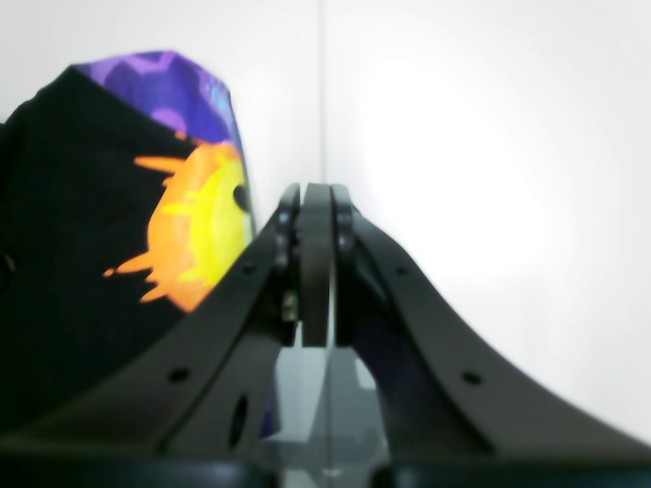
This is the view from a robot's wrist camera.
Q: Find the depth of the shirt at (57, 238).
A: 7.6 in
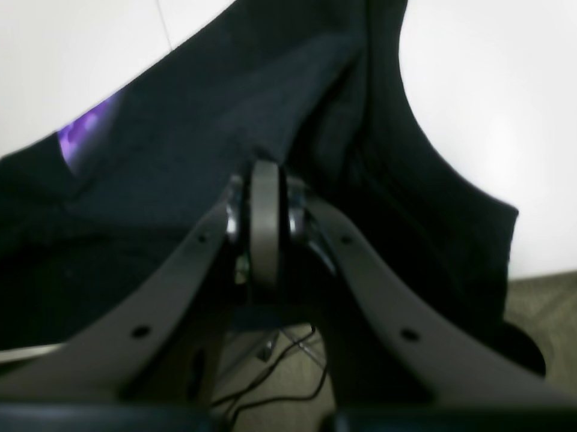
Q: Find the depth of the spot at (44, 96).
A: 10.7 in
